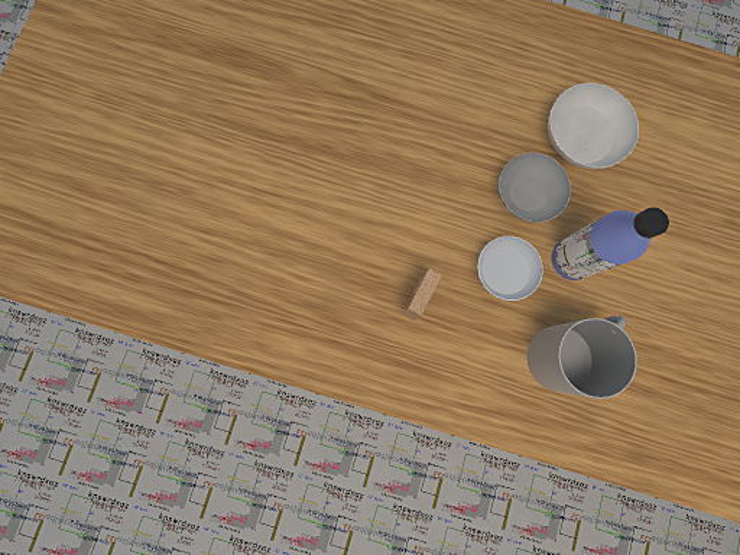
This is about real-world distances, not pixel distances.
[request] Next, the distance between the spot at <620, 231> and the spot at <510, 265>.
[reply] 17.0 cm
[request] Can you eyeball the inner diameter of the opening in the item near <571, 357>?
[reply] 8.9 cm
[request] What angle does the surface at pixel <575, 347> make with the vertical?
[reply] 90 degrees
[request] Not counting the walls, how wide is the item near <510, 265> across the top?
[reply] 8.6 cm
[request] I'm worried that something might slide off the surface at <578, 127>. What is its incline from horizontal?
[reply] 0 degrees
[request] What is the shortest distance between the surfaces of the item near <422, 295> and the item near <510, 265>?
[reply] 6.0 cm
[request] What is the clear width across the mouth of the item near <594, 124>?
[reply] 12.6 cm
